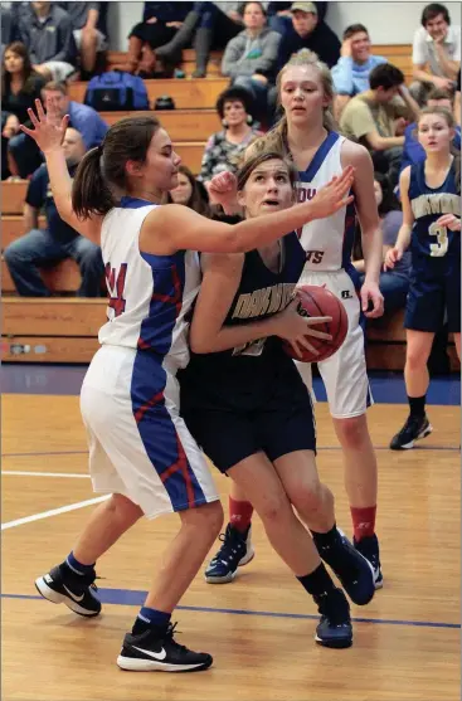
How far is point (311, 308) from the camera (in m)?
5.15
